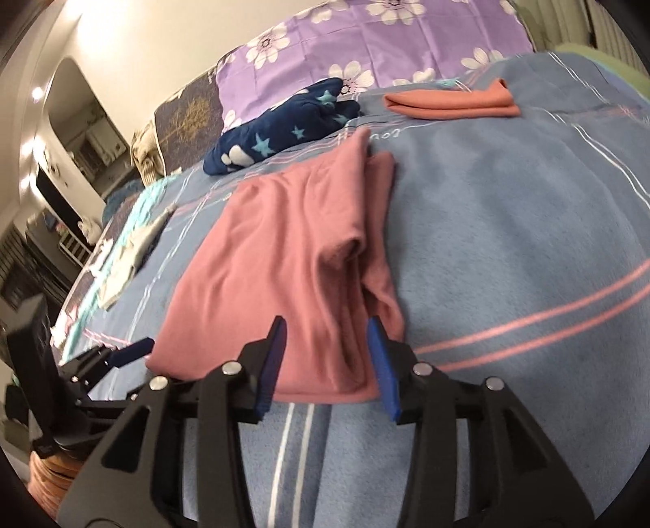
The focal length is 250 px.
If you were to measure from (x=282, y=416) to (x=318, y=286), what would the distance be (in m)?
0.09

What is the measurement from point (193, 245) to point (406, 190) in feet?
1.01

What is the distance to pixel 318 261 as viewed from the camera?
0.14m

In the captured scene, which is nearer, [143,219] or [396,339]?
[396,339]

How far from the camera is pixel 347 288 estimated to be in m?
0.15

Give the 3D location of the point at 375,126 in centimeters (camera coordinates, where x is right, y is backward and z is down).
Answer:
(7.6, -33.4, -19.7)

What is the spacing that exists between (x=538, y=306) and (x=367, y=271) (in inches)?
4.38

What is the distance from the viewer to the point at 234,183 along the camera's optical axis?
43.9 cm

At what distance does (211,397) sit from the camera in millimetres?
61

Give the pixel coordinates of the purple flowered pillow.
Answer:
[365,36]

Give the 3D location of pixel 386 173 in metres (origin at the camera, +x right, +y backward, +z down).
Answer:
(0.058, -0.227, -0.081)

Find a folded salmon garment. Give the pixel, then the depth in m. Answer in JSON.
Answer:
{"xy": [451, 103], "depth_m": 0.248}

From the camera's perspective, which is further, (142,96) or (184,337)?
(142,96)

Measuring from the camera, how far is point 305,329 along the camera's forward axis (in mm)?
148

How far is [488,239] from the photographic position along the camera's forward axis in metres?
0.14

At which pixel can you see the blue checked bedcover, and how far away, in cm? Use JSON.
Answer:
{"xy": [507, 223], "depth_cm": 13.8}

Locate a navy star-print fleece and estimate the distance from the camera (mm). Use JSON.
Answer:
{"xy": [284, 130], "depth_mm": 406}

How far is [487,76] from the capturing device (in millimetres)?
405

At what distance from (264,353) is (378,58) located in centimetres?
103.8

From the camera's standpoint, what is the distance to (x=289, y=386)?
135 millimetres

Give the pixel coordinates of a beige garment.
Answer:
(134, 247)

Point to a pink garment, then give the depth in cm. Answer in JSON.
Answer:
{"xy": [284, 252], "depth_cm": 20.1}

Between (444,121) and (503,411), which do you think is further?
(444,121)
